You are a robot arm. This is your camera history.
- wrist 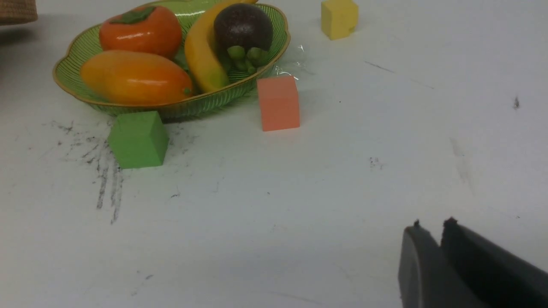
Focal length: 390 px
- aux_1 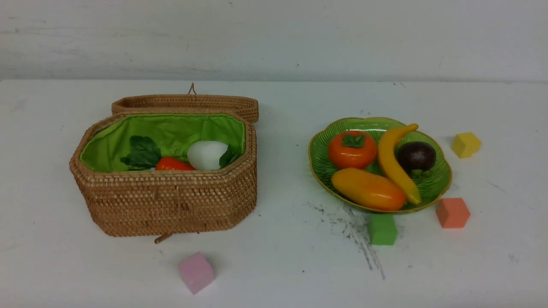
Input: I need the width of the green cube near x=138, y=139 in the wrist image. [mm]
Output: The true width of the green cube near x=138, y=139 in the wrist image is 54 mm.
